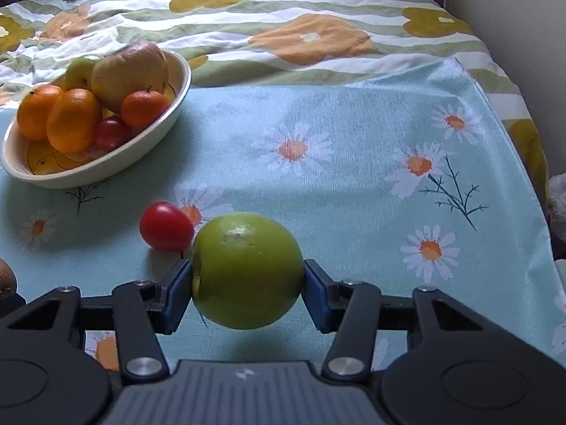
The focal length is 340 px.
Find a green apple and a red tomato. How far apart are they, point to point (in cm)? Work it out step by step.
Green apple: pixel (246, 270), depth: about 11.9 cm
Red tomato: pixel (167, 225), depth: about 20.6 cm
Offset in the image plane: about 4.8 cm
Depth offset = 20.6 - 11.9 = 8.7 cm
Distance = sqrt(offset in the image plane^2 + depth offset^2) = sqrt(4.8^2 + 8.7^2) = 9.9 cm
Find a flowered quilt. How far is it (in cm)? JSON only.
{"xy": [284, 22], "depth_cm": 83.7}
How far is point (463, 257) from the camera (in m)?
0.183
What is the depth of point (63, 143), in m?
0.264
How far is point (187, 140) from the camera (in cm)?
28.9
